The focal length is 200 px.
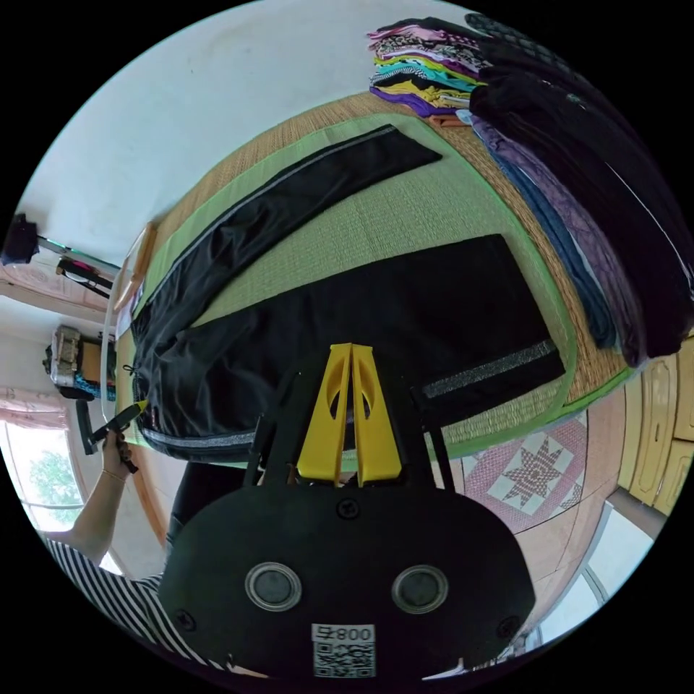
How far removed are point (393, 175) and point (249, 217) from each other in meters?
0.31

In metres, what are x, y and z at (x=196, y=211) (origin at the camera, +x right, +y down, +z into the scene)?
(-0.544, -0.499, 0.488)

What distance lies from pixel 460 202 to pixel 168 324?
26.28 inches

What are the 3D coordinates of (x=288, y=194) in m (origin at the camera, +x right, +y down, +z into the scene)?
(-0.126, -0.321, 0.330)

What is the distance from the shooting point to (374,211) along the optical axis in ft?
0.88

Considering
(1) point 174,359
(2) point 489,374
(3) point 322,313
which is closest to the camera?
(2) point 489,374

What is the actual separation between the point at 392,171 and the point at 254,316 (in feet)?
1.12

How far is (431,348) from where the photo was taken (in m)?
0.22

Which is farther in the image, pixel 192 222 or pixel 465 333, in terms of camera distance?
pixel 192 222

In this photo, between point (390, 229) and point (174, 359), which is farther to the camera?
point (174, 359)

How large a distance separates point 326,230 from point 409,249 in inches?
5.42

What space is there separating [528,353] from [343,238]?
288mm

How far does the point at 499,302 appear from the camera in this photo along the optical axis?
198 mm

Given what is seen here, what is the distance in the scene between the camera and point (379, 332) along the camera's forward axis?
0.778 feet

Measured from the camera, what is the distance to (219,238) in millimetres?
386

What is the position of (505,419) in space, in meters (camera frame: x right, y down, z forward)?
(0.171, 0.073, 0.181)

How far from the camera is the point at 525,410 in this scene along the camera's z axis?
0.17 metres

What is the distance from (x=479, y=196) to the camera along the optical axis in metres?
0.22

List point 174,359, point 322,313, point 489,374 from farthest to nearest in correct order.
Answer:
point 174,359 → point 322,313 → point 489,374

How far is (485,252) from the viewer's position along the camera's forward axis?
0.685 feet

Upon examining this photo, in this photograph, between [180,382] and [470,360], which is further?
[180,382]

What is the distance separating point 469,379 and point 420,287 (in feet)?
0.40

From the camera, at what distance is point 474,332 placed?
203mm
